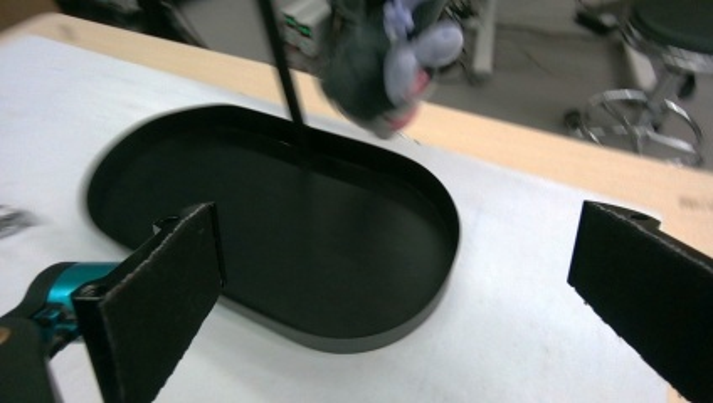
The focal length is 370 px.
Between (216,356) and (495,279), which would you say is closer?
(216,356)

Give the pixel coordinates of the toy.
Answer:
(390, 59)

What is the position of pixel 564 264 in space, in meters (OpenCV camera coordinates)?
(0.144, 0.044, 0.253)

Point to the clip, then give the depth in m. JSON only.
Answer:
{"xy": [12, 220], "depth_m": 0.302}

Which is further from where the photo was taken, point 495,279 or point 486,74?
point 486,74

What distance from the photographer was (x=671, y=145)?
1.085 meters

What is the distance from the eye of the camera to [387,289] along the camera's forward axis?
246 mm

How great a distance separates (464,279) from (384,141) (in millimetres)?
149

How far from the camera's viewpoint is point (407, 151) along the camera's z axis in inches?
13.09

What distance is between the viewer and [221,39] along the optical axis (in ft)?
6.288

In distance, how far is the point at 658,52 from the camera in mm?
789

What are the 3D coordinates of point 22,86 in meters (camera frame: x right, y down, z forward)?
(-0.399, -0.137, 0.434)

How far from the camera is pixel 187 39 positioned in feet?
4.425

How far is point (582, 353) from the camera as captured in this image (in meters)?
0.216

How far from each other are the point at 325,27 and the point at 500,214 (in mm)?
1585

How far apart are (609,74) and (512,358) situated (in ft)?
5.599

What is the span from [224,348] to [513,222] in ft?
0.728

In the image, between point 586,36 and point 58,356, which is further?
point 586,36

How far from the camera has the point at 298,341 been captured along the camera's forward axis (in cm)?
22.1
